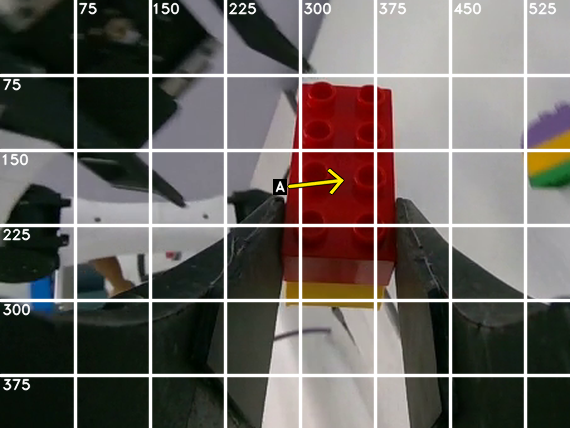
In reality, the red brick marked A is 30 millimeters wide.
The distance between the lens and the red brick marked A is 143 millimeters.
